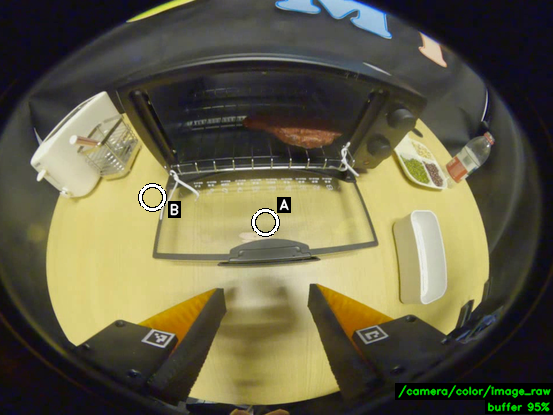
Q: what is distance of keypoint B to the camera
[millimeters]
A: Roughly 258 mm.
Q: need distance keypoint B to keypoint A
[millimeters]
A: Roughly 198 mm.
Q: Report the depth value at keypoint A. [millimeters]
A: Roughly 248 mm.
